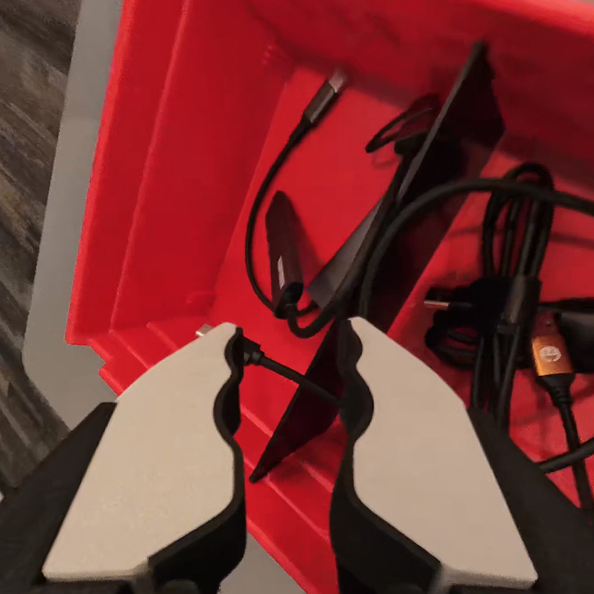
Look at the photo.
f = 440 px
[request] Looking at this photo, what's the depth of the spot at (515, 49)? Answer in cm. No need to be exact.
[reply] 14 centimeters
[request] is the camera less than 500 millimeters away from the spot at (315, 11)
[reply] Yes
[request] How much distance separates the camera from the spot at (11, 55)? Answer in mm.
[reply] 1873 millimeters
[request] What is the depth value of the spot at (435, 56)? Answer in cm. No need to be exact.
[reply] 18 centimeters
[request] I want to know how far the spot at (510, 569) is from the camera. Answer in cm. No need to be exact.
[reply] 6 centimeters
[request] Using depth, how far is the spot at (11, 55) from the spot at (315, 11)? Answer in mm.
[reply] 2164 millimeters
